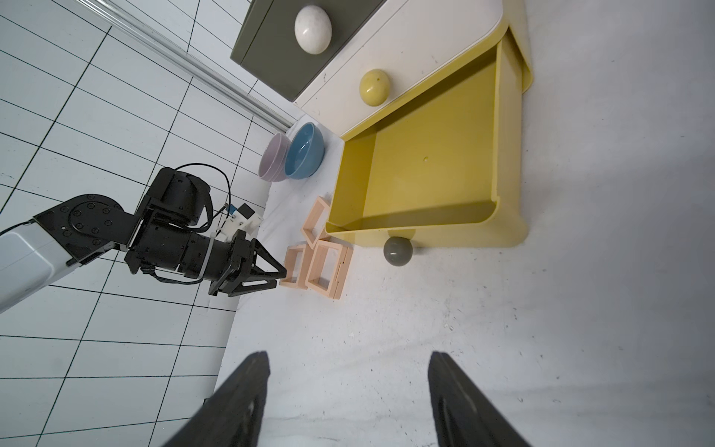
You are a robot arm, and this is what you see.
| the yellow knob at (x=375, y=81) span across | 0.03m. |
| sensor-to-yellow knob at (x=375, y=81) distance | 0.22m. |
